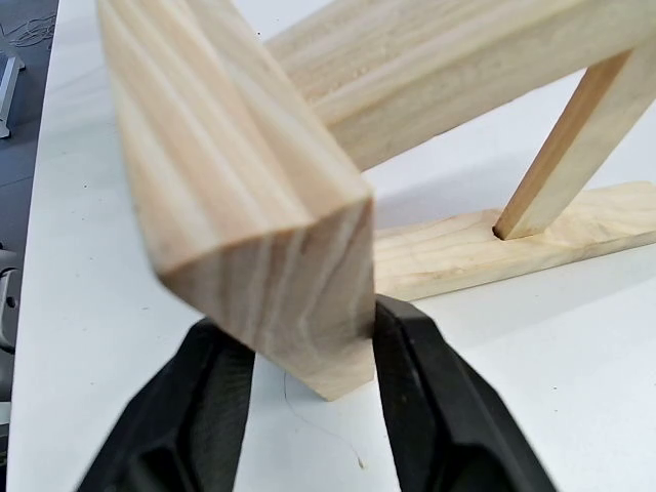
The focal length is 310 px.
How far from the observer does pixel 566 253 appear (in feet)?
0.523

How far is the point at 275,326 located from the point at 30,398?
0.559ft

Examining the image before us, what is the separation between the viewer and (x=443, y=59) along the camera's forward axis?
69 millimetres

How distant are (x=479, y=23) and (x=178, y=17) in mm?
66

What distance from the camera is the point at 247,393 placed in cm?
8.3

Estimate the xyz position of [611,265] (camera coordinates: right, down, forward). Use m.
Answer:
(0.156, -0.004, 0.167)

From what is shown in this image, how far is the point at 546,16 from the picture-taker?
6.7 cm

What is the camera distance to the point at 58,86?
1.024ft

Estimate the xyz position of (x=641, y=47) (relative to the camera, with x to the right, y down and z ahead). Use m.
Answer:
(0.085, -0.061, 0.080)

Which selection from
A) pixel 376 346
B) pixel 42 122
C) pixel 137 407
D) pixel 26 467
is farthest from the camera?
pixel 42 122

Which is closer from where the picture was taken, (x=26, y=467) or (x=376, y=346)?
(x=376, y=346)

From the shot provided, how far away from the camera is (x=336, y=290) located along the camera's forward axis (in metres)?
0.063

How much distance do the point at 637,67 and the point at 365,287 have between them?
4.05 inches

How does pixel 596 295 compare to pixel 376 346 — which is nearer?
pixel 376 346

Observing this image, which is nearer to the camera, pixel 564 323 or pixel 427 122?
pixel 427 122

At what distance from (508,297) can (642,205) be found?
0.092m

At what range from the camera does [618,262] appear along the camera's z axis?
0.167 metres

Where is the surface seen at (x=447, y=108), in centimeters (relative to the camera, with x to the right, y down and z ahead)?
(3.1, -4.1, 7.7)

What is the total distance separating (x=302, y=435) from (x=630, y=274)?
188mm

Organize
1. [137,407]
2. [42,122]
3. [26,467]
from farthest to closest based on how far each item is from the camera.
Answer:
[42,122] > [26,467] > [137,407]

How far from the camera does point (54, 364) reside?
0.161 m

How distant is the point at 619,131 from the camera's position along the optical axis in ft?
0.361
